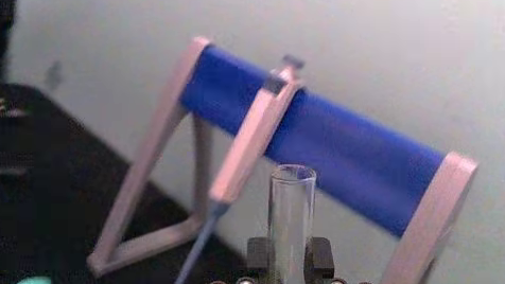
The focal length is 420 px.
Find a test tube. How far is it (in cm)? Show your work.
Pixel: (289, 276)
Edge pixels: (268, 248), (310, 250)
Apparent span = sqrt((310 - 268)^2 + (250 - 248)^2) = 42 px
True span: about 1.4 cm
Distance from the camera = focal length * true span / apparent span = 420 * 1.4 / 42 = 14.0 cm
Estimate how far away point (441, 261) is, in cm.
40.7
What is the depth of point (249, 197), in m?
0.55
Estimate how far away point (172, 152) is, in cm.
63.9
